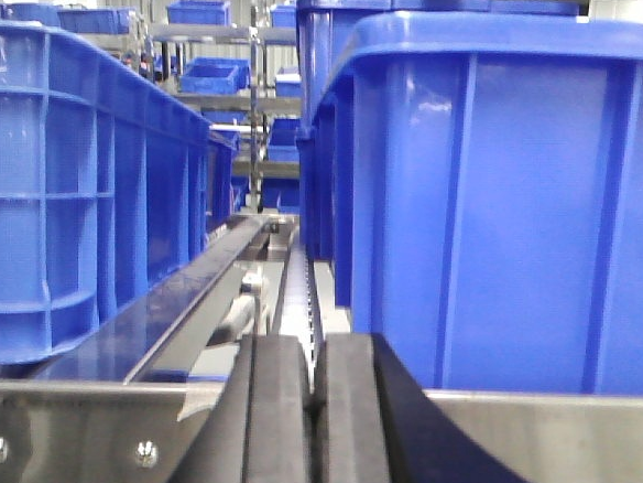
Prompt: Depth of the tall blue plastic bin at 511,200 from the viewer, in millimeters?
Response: 225 millimeters

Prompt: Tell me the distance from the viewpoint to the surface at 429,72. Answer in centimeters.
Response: 21.2 centimeters

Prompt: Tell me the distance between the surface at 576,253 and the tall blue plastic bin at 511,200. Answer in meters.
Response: 0.036 meters

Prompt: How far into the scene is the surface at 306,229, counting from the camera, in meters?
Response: 0.696 meters

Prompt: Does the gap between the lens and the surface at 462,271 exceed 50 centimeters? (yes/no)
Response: No

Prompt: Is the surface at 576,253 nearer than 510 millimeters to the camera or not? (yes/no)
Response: Yes

